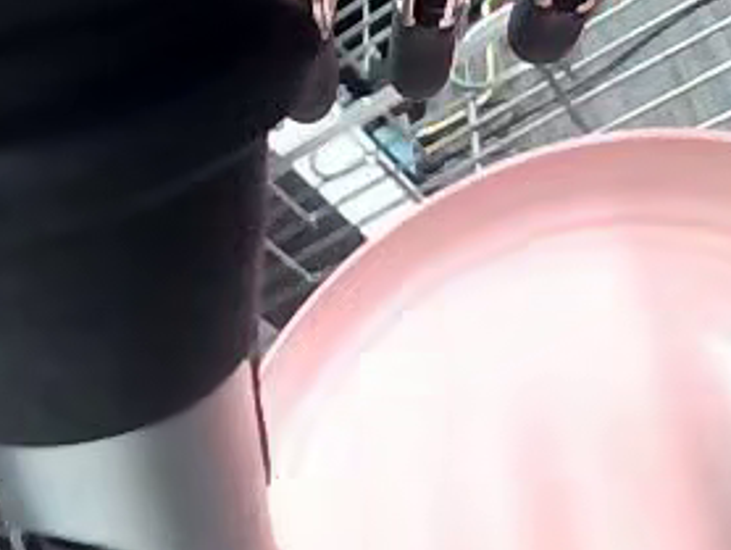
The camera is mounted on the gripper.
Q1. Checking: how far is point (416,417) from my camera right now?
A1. That's 9.4 inches.

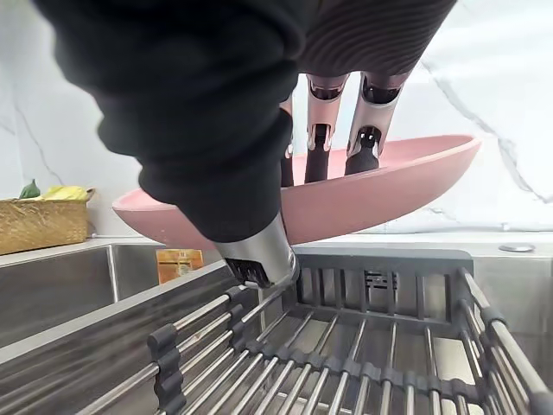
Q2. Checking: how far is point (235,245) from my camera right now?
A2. That's 3.3 inches.

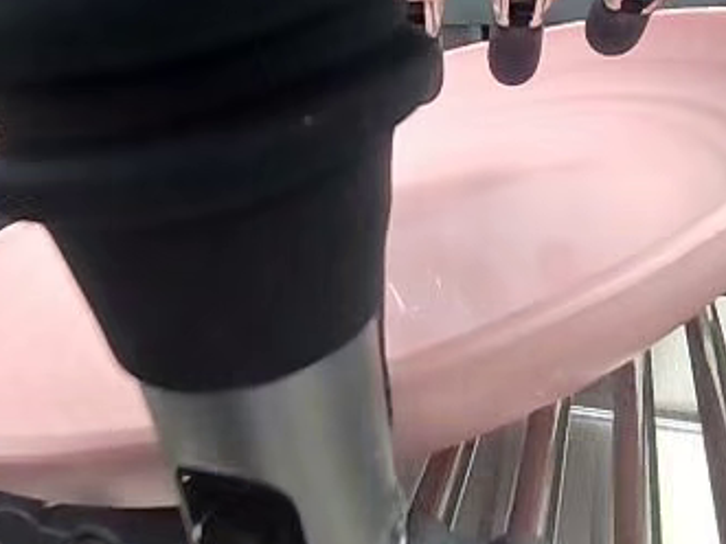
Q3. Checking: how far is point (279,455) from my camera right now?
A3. That's 2.6 inches.

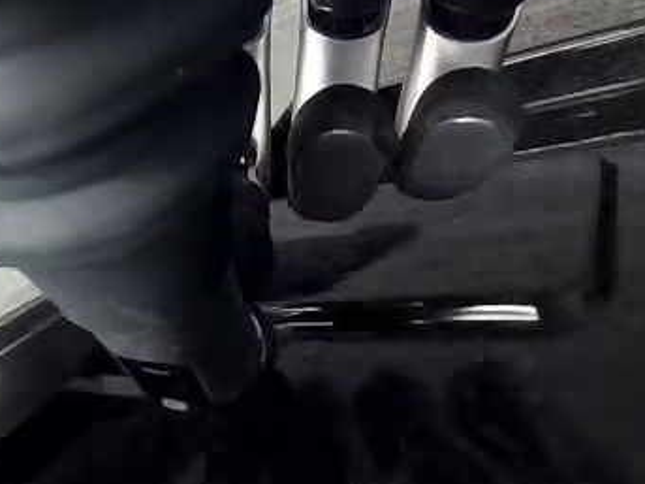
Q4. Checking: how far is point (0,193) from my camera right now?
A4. That's 2.2 inches.

